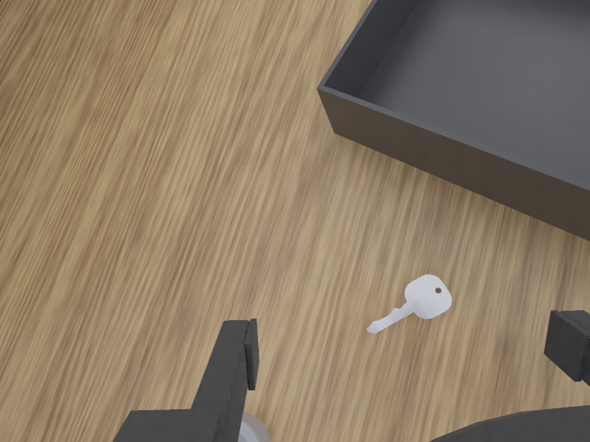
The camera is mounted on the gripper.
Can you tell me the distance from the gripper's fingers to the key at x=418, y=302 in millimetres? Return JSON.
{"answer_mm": 132}
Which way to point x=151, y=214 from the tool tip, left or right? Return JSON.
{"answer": "left"}
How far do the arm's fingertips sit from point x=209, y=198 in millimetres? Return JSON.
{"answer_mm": 235}
